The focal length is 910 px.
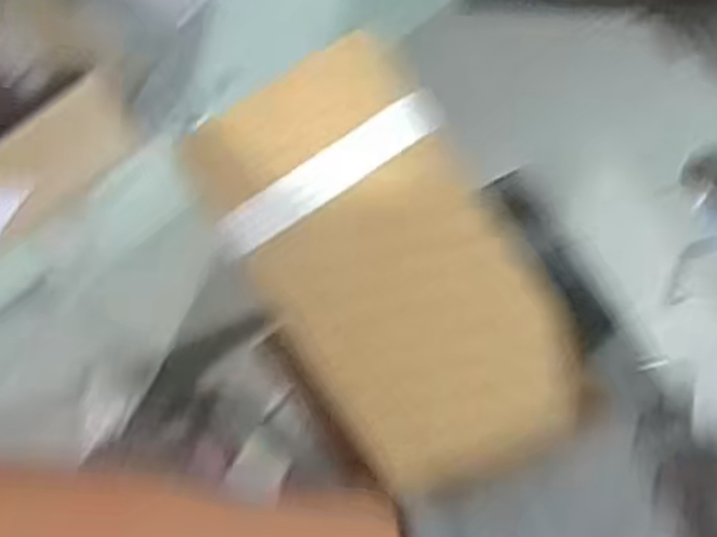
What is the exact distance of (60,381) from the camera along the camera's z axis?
1248 mm

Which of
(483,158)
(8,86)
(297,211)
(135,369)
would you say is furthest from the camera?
(483,158)

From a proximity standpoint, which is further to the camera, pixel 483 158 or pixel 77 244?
pixel 483 158

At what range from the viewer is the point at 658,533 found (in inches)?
15.35

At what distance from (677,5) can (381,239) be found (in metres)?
1.07

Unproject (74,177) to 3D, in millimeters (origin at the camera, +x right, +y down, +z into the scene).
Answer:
(-347, -112, 1121)

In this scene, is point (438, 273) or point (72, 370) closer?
point (438, 273)

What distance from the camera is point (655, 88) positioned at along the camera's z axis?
54.16 inches

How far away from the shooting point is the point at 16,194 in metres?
0.94

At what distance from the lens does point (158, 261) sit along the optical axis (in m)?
1.23

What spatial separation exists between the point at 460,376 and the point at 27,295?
88.9 centimetres

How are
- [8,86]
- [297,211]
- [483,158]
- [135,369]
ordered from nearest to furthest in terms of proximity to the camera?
[297,211], [8,86], [135,369], [483,158]

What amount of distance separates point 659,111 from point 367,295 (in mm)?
1107

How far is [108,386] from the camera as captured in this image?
1273 mm

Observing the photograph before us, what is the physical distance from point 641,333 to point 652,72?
431 millimetres

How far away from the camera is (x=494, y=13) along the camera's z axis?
1330 millimetres

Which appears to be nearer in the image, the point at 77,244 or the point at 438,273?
the point at 438,273

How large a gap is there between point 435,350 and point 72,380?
0.95 metres

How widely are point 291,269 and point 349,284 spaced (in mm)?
27

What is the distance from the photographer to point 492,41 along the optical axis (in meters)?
1.35

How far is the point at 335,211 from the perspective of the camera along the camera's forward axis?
413mm

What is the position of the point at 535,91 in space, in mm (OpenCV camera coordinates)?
(272, -273, 1392)

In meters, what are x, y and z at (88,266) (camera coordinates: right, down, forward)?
(-0.350, -0.003, 1.189)
